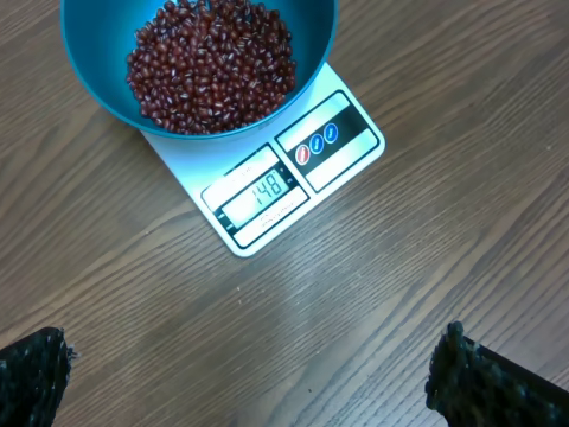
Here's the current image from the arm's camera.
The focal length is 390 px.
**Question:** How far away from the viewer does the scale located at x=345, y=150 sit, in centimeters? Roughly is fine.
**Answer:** 31 cm.

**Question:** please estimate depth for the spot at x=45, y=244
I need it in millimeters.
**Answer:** 301 mm.

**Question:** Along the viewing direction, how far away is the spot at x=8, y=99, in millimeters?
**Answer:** 315 mm.

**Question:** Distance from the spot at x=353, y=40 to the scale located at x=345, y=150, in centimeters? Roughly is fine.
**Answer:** 11 cm.

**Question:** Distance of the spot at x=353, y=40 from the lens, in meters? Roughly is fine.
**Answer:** 0.34 m.

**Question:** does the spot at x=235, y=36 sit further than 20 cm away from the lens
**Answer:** Yep.

